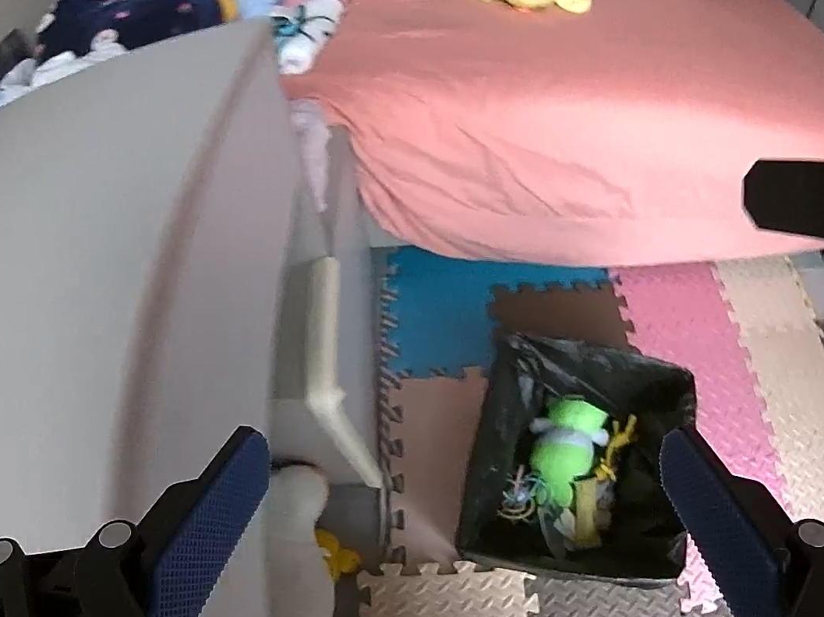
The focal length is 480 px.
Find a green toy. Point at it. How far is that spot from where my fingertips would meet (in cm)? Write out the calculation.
Where the fingertips would meet: pixel (466, 439), depth ~ 13.1 cm
Green toy: pixel (563, 453), depth ~ 77.2 cm
Forward = object depth - fingertip depth = 77.2 - 13.1 = 64.1 cm
Right of the fingertips ~ 16.1 cm
Down from the fingertips ~ 20.0 cm
Distance = sqrt(forward**2 + right**2 + down**2) = sqrt(64.1**2 + 16.1**2 + 20.0**2) = 69.1 cm
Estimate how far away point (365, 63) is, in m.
0.741
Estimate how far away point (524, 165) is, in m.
0.805
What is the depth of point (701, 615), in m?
0.687
